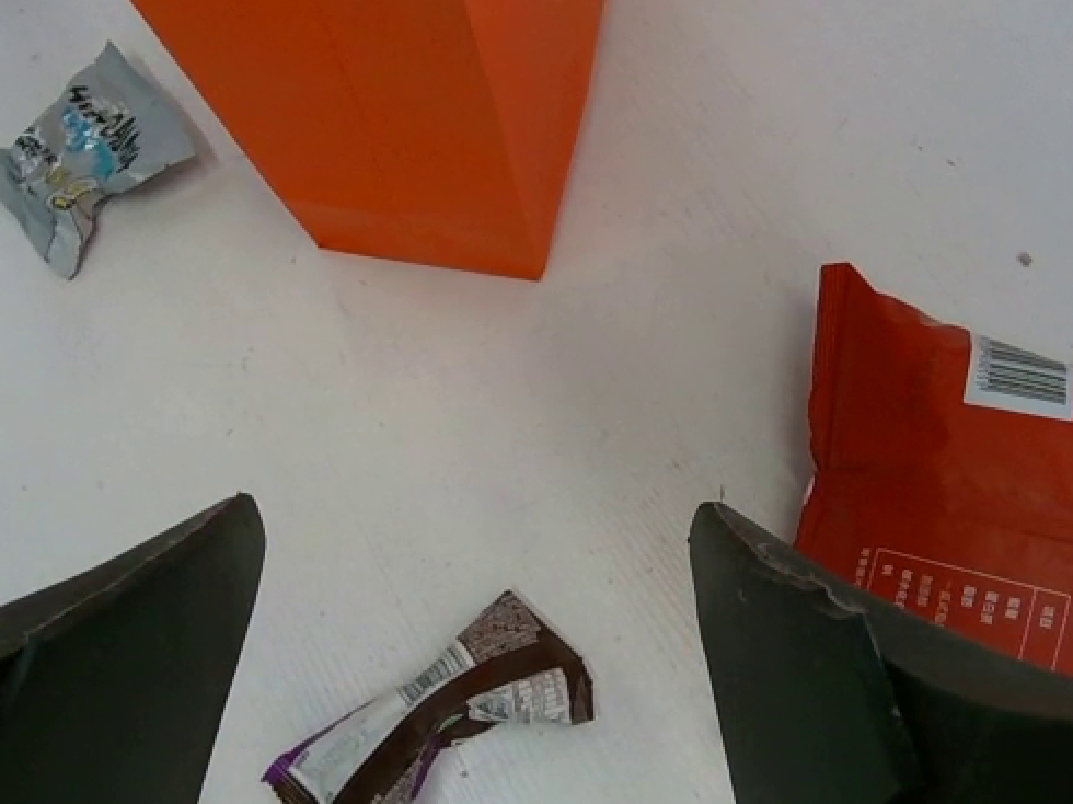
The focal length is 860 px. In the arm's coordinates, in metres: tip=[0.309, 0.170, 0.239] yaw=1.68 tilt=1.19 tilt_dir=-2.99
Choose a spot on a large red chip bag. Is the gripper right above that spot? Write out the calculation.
Large red chip bag: at (1019, 496)
Going straight down, the gripper lands at: (540, 621)
Gap right in the picture ≈ 0.155 m
Gap up in the picture ≈ 0.032 m
Picture right, in the arm's axes = (cos(yaw), sin(yaw)) = (cos(1.68), sin(1.68)) = (-0.109, 0.994)
Picture up, in the arm's axes = (-sin(yaw), cos(yaw)) = (-0.994, -0.109)
Move = gap right × picture right + gap up × picture up = 0.155 × (-0.109, 0.994) + 0.032 × (-0.994, -0.109) = (-0.049, 0.151) m
Goal = tip + move = (0.309, 0.170) + (-0.049, 0.151) = (0.260, 0.321) m
Length of the move = √((-0.049)² + 0.151²) = 0.159 m
Lined up (within 0.02 m)? 0.159 ≥ 0.02, so no
